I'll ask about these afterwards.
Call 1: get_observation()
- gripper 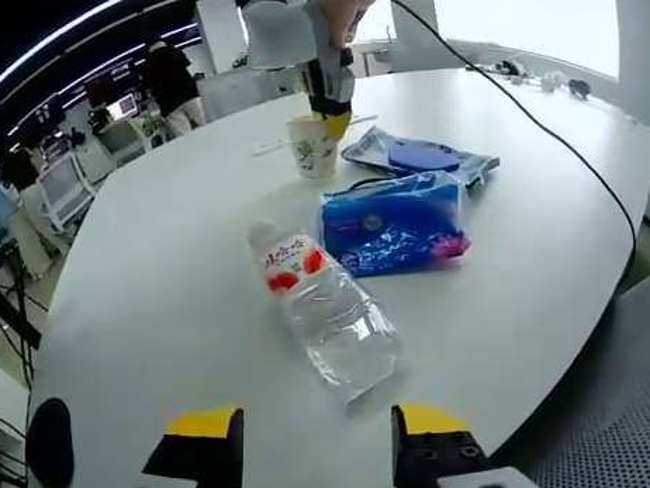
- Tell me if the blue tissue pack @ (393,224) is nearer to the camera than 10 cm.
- nope
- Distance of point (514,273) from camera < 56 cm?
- yep
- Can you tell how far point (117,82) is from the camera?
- 237.3 cm
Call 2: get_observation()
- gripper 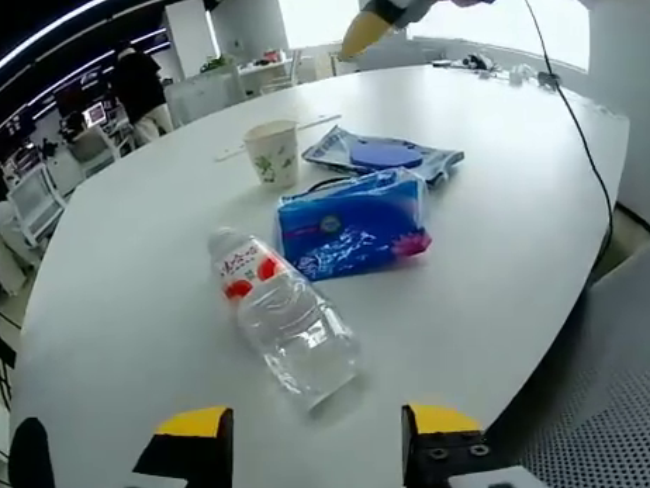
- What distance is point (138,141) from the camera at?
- 241.2 cm
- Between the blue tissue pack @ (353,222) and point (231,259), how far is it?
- 11.5 cm
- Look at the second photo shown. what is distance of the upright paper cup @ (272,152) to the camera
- 35.7 cm
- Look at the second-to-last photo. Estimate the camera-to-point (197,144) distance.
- 77.8 cm
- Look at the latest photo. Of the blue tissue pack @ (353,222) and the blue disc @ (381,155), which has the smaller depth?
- the blue tissue pack
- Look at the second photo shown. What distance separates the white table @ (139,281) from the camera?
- 29.7 cm
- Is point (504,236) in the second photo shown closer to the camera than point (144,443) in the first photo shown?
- nope
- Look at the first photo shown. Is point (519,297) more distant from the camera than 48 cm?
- nope
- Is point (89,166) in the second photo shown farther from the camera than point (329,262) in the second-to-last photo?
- yep
